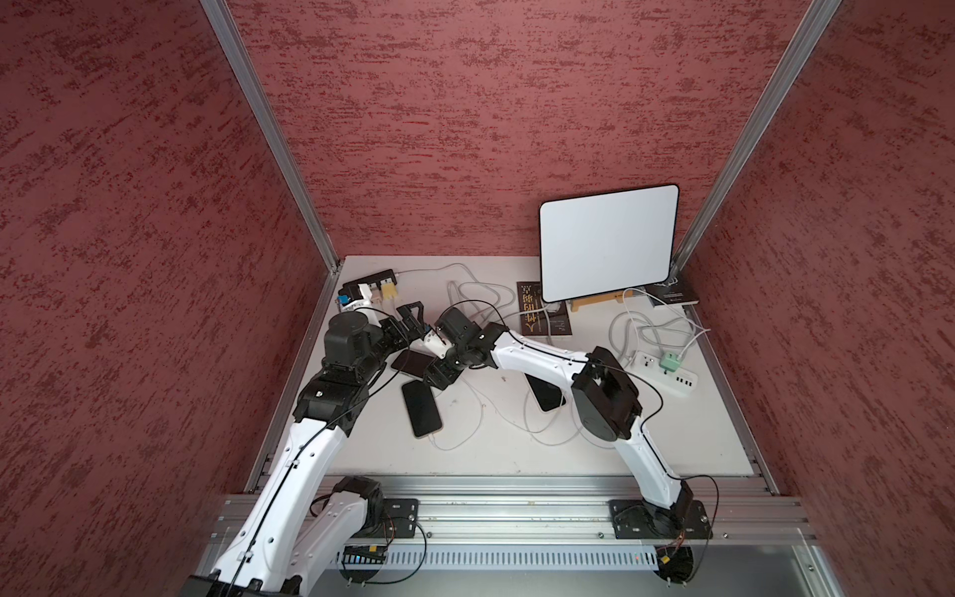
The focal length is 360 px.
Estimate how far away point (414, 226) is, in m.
1.154
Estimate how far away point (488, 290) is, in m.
1.158
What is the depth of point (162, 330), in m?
0.615
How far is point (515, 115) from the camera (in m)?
0.881
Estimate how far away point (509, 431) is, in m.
0.879
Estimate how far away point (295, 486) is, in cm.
43.8
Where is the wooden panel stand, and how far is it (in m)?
(575, 305), 1.082 m
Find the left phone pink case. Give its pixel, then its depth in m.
(418, 393), 0.929 m
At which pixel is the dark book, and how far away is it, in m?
(539, 317), 1.077 m
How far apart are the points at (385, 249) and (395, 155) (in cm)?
36.2
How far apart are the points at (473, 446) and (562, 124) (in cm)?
81.7
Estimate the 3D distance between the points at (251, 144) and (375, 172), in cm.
29.1
